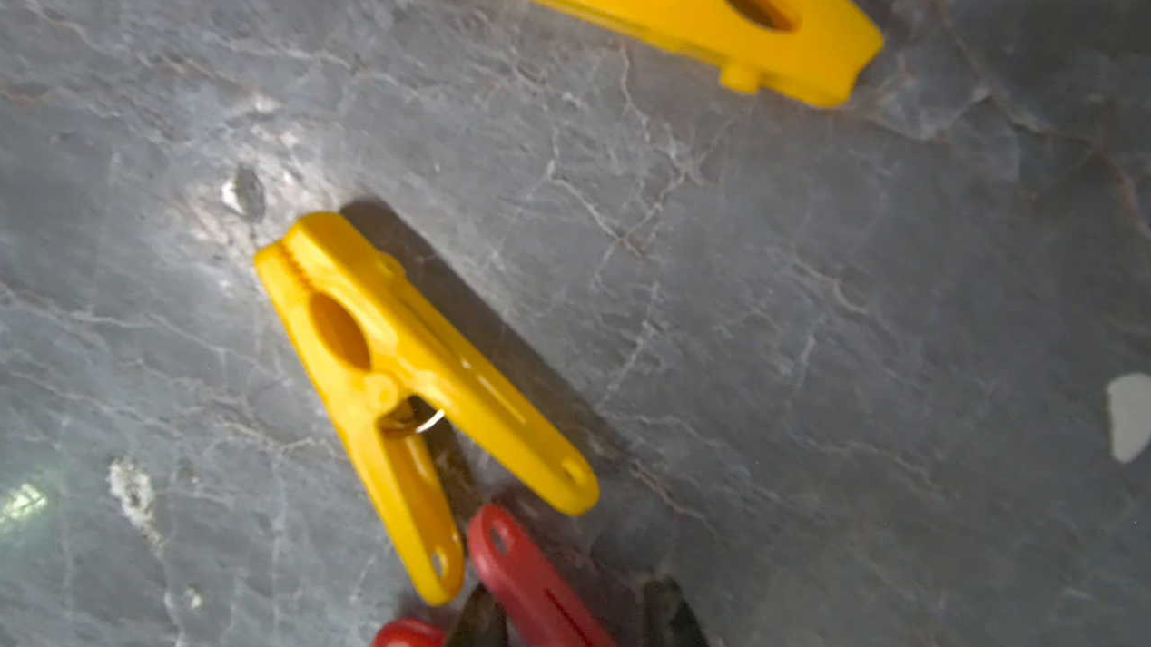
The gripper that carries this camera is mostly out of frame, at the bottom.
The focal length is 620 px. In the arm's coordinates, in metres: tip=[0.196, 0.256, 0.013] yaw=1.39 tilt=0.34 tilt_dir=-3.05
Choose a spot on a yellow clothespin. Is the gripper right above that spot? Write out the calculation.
Yellow clothespin: pixel (382, 351)
Going straight down, the gripper lands at: (564, 622)
Error right in the picture ~ -0.026 m
Error up in the picture ~ 0.041 m
Picture right, in the arm's axes = (cos(yaw), sin(yaw)) = (cos(1.39), sin(1.39)) = (0.180, 0.984)
Picture up, in the arm's axes = (-sin(yaw), cos(yaw)) = (-0.984, 0.180)
Move = error right * picture right + error up * picture up = -0.026 * (0.180, 0.984) + 0.041 * (-0.984, 0.180) = (-0.045, -0.018) m
New position = tip + move = (0.196, 0.256) + (-0.045, -0.018) = (0.151, 0.238) m
Length of the move = sqrt((-0.045)**2 + (-0.018)**2) = 0.048 m
Lined up (within 0.02 m)? 0.048 >= 0.02, so no
